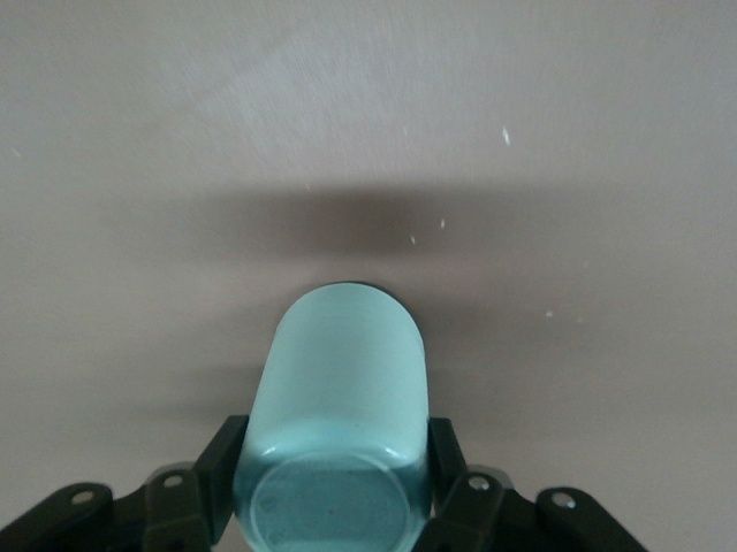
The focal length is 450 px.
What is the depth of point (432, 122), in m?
0.18
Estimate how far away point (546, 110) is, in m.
0.18
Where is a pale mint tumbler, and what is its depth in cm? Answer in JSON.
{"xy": [331, 474], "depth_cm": 11.9}
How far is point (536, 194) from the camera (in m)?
0.18
